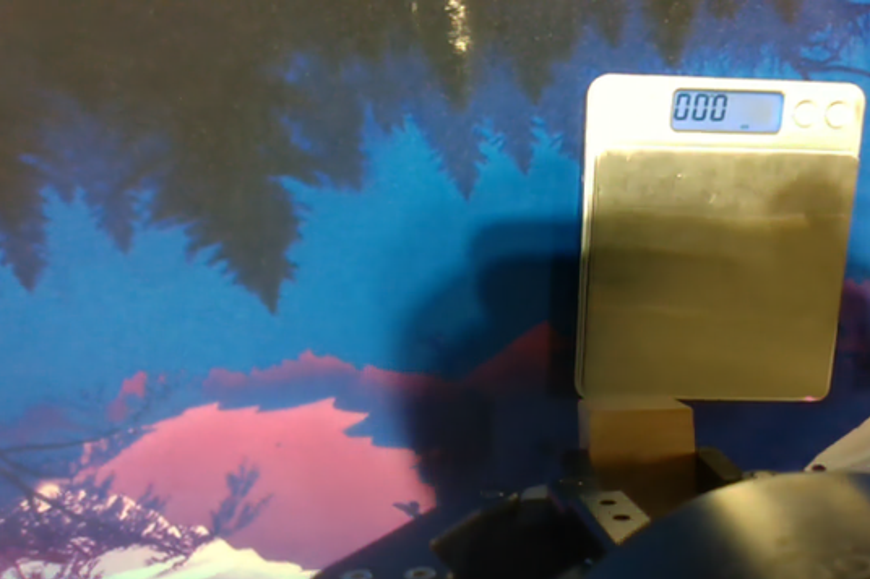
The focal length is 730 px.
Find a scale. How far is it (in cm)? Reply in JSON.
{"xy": [724, 154], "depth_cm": 27.9}
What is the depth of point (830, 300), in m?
0.295
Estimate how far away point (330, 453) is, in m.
0.306
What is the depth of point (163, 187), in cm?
27.7
